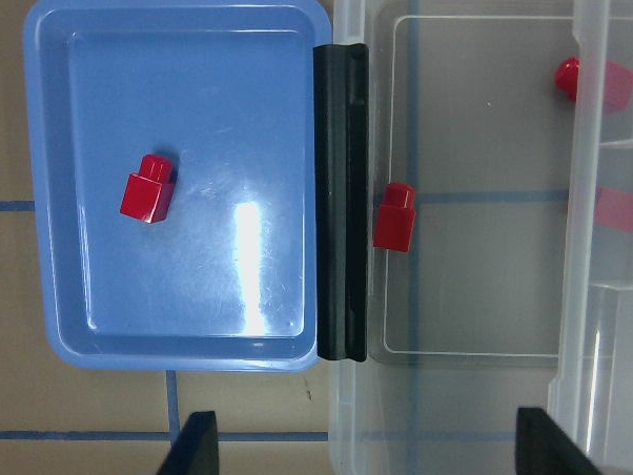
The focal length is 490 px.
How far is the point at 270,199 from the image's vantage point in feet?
1.49

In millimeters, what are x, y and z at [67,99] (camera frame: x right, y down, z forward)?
(-225, -125, 447)

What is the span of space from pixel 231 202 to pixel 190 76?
0.12m

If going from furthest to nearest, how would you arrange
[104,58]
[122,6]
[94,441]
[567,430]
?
[94,441]
[104,58]
[122,6]
[567,430]

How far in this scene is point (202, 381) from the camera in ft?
1.58

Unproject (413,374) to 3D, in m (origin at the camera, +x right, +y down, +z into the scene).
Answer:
(0.094, 0.133, 0.468)

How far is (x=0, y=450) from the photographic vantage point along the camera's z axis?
1.663ft

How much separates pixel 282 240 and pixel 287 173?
6.2cm

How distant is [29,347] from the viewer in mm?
488

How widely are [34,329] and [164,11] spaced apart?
32.7 cm

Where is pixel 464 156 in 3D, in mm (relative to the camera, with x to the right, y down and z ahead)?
(133, -73, 436)

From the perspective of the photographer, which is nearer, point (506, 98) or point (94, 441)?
point (506, 98)

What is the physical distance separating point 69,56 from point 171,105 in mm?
100

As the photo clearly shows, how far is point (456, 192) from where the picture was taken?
441 mm

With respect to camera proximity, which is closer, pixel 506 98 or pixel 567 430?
pixel 567 430

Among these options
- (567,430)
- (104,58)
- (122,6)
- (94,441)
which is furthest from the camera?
(94,441)

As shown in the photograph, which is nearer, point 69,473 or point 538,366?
point 538,366

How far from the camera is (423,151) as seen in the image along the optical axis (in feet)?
1.44

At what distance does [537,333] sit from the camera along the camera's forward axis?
0.46 m

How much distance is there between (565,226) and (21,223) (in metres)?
0.51

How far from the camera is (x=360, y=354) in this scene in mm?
281

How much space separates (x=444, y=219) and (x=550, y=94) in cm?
14.1

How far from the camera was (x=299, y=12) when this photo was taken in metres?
0.41
